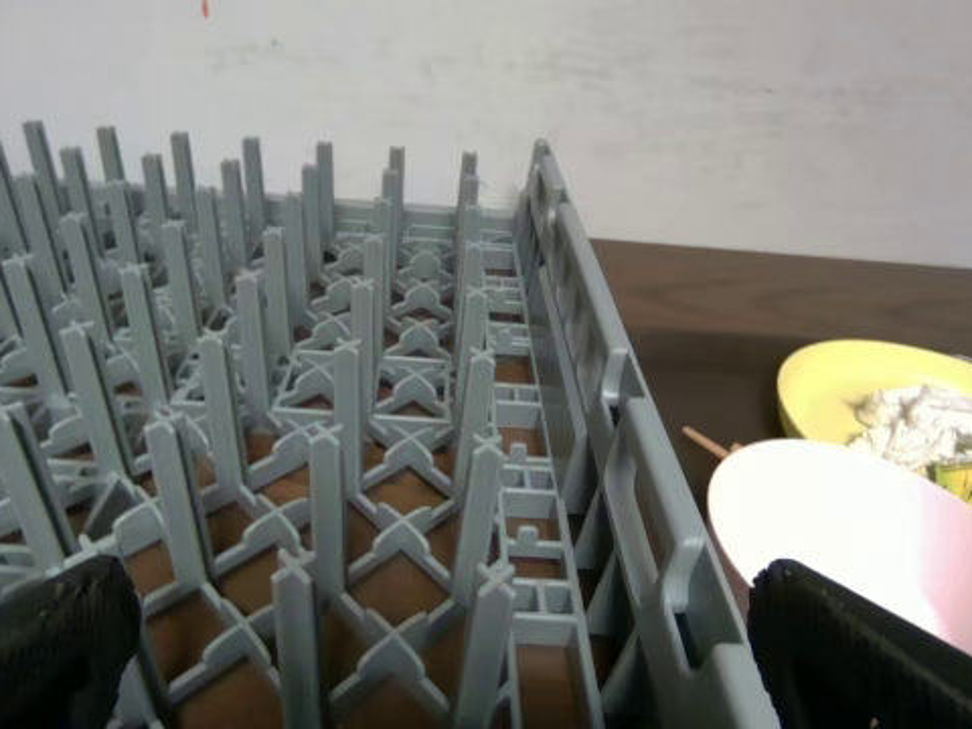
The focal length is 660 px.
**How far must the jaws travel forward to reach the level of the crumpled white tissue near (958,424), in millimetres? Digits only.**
231

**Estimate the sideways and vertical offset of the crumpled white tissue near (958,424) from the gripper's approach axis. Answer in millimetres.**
281 right, then 110 down

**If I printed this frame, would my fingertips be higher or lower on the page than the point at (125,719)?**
higher

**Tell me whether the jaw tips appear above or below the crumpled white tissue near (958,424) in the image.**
below

